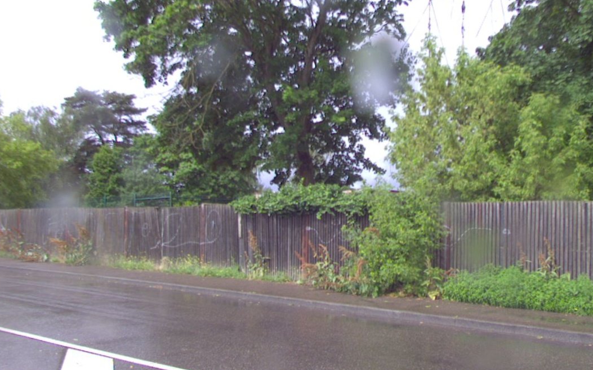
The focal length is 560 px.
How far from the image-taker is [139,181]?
6852 cm

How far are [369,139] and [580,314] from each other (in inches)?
817

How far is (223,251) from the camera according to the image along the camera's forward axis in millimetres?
16543

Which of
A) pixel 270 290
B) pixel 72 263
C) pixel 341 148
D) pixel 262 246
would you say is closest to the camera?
pixel 270 290

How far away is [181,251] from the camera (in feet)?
58.3

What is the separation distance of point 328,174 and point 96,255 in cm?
1341

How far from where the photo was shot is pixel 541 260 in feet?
35.3

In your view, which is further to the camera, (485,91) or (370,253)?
(485,91)

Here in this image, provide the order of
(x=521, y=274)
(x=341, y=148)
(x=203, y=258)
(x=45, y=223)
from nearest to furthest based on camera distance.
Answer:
(x=521, y=274)
(x=203, y=258)
(x=45, y=223)
(x=341, y=148)

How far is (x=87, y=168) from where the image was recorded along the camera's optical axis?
251 feet

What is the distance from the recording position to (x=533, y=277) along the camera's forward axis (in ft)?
33.1

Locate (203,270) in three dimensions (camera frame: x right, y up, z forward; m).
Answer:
(-2.67, -2.42, 16.41)

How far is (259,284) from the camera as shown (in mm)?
14271

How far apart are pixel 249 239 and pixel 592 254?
8.67m

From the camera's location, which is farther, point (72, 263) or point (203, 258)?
point (72, 263)

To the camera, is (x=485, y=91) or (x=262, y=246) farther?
(x=262, y=246)

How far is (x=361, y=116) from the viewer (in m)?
24.9

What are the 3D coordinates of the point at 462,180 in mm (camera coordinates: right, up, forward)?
(4044, 98, 13381)

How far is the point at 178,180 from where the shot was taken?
76312 mm

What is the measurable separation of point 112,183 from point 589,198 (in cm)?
6626

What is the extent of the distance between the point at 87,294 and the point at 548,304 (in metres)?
16.3

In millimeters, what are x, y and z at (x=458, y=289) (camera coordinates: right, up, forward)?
(3255, -2041, 11020)

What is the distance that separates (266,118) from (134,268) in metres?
12.9
